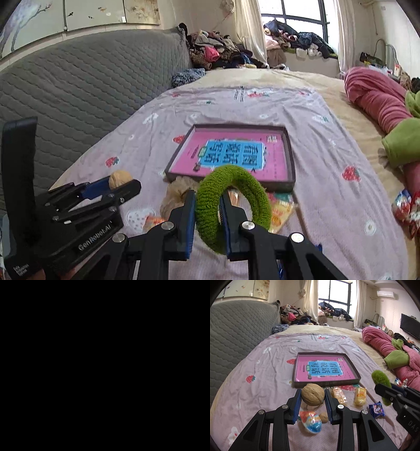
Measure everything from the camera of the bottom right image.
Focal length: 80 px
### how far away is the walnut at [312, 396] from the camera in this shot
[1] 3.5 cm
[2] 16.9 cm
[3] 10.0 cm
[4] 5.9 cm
3

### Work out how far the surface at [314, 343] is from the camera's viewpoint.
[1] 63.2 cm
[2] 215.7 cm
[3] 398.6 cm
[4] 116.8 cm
1

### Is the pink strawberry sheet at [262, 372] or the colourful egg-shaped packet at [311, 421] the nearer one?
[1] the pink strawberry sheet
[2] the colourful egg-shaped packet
2

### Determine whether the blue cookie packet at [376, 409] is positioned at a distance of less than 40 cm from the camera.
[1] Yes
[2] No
1

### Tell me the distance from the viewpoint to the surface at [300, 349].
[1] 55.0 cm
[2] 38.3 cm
1

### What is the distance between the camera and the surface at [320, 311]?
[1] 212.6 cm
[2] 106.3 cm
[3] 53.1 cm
1

